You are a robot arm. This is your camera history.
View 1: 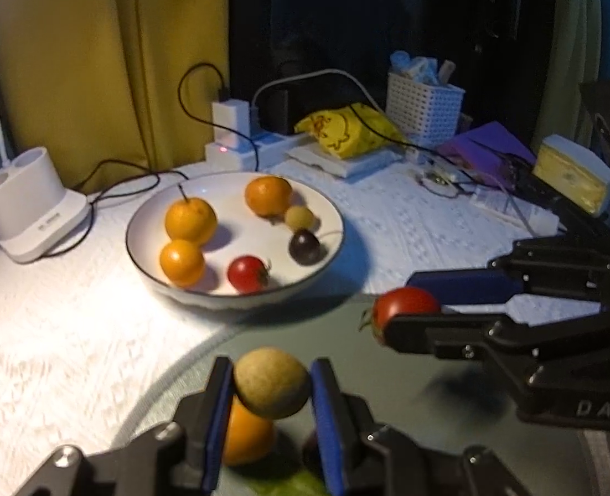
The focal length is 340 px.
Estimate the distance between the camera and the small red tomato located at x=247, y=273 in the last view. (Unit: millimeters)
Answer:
approximately 220 mm
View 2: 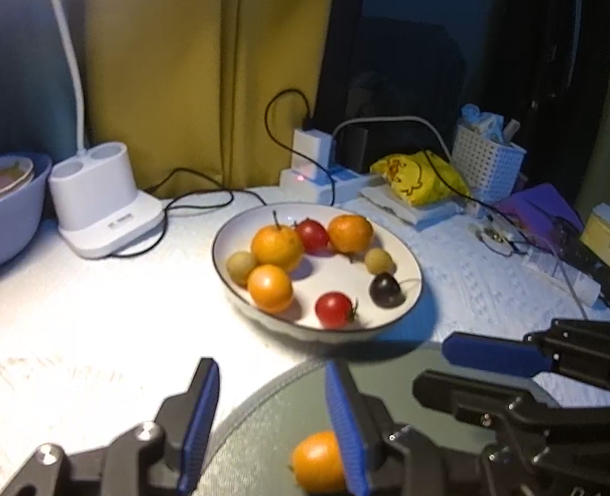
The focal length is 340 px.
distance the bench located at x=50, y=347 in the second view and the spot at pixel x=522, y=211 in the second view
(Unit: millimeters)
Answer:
approximately 581 mm
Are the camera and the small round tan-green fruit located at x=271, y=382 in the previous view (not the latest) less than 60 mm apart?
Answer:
no
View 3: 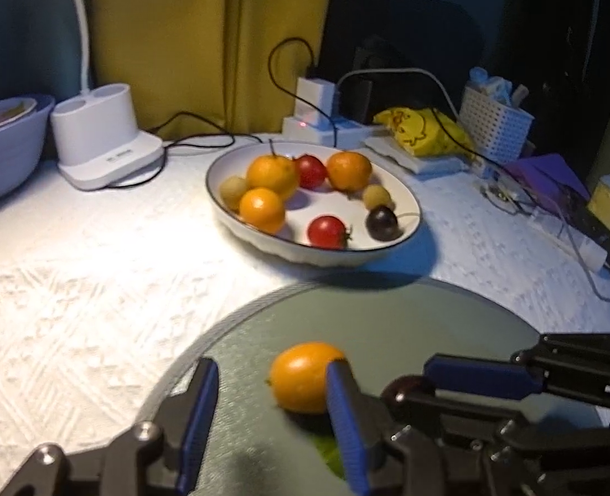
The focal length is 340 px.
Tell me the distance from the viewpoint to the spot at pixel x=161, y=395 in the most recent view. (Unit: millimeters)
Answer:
approximately 136 mm
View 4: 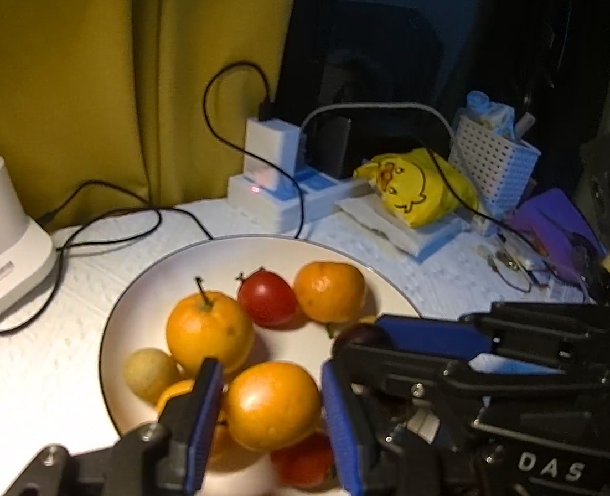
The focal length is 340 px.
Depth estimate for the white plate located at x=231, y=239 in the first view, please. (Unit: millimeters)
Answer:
approximately 282 mm
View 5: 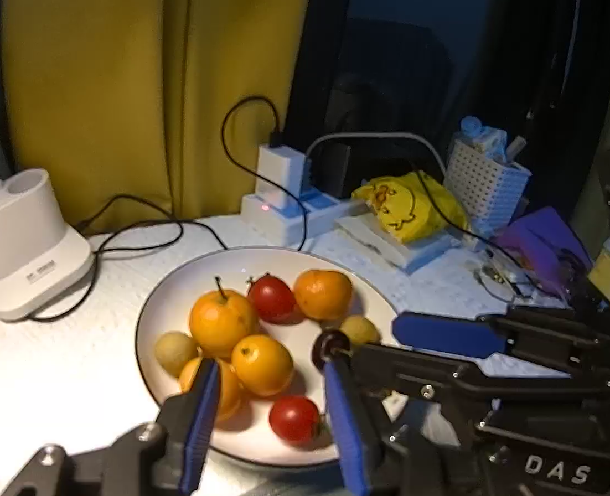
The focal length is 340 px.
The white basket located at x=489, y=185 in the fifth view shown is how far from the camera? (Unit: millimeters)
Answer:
approximately 401 mm
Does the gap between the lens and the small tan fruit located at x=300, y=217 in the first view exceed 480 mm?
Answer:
no
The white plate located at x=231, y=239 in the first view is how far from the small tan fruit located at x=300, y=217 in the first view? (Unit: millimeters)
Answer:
approximately 61 mm
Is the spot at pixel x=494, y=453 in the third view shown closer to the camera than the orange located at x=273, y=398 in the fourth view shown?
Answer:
yes
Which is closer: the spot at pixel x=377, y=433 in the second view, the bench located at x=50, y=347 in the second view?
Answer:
the spot at pixel x=377, y=433 in the second view
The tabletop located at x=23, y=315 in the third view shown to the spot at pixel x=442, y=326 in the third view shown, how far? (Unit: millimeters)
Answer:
approximately 266 mm
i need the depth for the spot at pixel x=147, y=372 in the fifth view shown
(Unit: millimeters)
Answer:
approximately 155 mm
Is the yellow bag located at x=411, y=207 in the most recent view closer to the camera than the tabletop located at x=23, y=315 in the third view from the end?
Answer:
no
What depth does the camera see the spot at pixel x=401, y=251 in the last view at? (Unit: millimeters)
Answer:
approximately 332 mm
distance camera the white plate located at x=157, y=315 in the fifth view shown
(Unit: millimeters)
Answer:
approximately 194 mm
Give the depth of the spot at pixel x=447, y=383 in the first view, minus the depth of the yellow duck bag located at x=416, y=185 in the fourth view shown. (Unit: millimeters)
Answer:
-104 mm
